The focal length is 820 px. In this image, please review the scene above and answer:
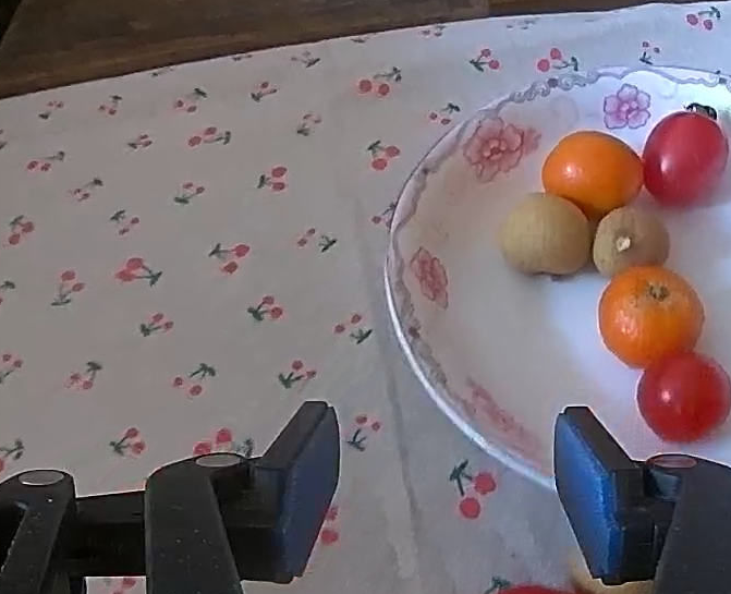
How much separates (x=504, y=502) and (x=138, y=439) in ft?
0.392

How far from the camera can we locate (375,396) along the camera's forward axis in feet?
0.864

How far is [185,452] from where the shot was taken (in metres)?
0.257

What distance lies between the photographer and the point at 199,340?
28.6 cm

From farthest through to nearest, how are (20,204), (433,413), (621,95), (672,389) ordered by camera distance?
1. (20,204)
2. (621,95)
3. (433,413)
4. (672,389)

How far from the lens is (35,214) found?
0.336 m

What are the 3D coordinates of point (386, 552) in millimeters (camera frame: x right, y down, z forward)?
(5, 74, 230)

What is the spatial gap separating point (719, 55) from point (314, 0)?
20.9 cm

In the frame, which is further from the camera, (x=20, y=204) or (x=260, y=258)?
(x=20, y=204)

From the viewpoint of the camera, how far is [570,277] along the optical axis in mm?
275

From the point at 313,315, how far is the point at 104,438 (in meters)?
0.085

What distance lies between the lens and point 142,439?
26.1 cm

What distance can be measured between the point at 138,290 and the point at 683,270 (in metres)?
0.200

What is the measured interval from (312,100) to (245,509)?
0.915ft

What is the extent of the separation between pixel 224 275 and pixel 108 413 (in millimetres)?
70

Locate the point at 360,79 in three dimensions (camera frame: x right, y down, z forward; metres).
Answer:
(-0.003, -0.098, 0.361)

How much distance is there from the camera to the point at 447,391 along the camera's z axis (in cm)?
22.3

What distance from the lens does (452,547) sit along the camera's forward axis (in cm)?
22.9

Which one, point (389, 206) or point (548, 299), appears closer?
point (548, 299)

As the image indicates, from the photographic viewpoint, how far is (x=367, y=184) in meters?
0.326

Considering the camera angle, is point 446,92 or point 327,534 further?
point 446,92

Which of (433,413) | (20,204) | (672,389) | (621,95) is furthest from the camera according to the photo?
(20,204)

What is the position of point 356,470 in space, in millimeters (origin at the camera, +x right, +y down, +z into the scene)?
(-3, 53, 248)
